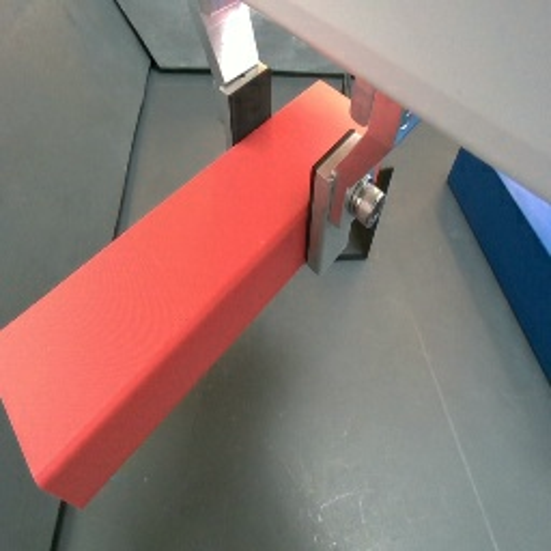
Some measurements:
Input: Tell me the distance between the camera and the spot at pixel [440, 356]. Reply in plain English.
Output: Looks like 261 mm.
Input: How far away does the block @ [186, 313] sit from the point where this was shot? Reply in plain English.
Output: The depth is 110 mm.
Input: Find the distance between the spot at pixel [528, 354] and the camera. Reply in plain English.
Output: The spot at pixel [528, 354] sits about 266 mm away.
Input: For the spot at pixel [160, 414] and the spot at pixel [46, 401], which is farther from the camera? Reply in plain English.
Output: I think the spot at pixel [160, 414].
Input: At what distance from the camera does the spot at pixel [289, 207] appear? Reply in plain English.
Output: Around 132 mm.
